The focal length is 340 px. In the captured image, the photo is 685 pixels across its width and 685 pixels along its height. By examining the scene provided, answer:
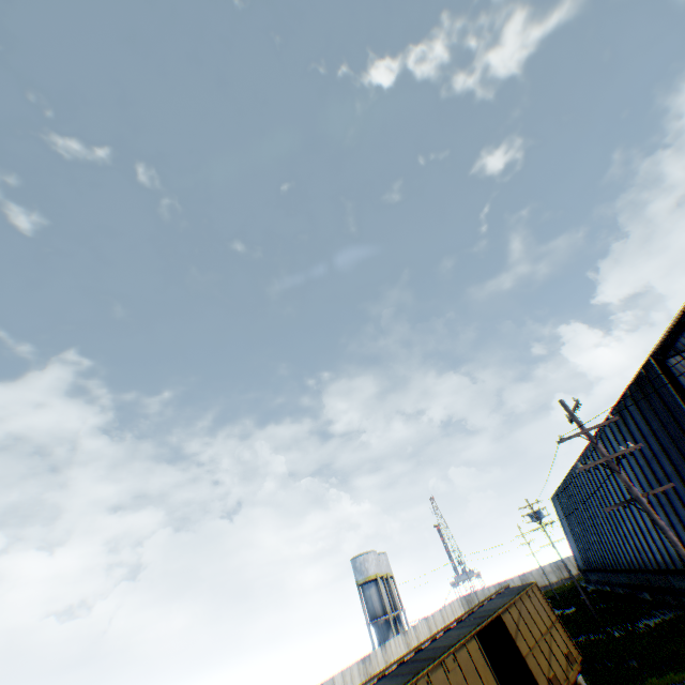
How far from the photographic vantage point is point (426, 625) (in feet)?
119

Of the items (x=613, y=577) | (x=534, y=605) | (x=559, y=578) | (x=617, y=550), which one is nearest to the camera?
(x=534, y=605)

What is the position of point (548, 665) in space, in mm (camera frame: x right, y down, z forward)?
(8826, 13824, 14672)

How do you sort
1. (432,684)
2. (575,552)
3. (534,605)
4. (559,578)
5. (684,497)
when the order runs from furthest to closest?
1. (559,578)
2. (575,552)
3. (684,497)
4. (534,605)
5. (432,684)

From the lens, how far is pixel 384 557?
54.4m

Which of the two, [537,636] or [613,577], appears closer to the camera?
[537,636]

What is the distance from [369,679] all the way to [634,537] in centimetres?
2813

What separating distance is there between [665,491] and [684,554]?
1415 centimetres

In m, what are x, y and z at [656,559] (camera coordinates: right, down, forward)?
(22.49, 15.51, 24.52)

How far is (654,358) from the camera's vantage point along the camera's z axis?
1853cm

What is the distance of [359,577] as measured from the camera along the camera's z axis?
48.5 m

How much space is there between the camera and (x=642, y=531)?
25500mm

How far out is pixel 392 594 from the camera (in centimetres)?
5147

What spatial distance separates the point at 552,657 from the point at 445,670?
7.76 m

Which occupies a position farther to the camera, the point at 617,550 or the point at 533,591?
the point at 617,550

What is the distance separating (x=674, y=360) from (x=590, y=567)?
39.4 m

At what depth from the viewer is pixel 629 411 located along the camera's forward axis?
73.7ft

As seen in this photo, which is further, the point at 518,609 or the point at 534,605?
the point at 534,605

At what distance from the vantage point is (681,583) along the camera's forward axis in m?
22.4

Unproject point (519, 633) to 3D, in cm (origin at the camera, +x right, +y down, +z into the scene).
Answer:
(771, 1265, 1491)

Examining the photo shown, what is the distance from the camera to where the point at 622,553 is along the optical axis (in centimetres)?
3066

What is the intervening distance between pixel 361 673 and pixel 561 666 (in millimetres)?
10611

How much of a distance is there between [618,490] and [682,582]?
6.71 meters
